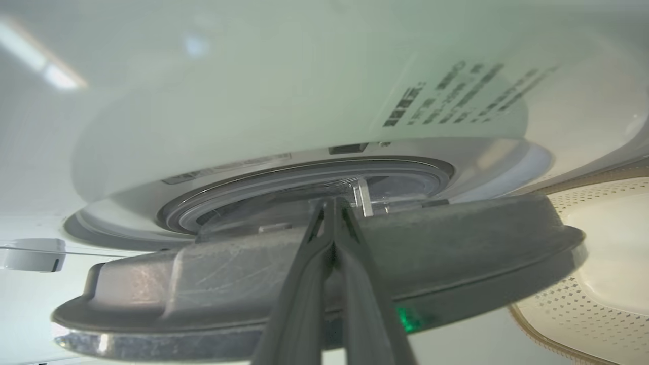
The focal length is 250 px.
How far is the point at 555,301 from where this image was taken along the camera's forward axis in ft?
1.310

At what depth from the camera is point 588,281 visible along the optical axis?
0.378 meters

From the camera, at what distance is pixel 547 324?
39.1cm

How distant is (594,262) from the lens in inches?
14.54

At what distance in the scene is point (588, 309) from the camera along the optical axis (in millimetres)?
372
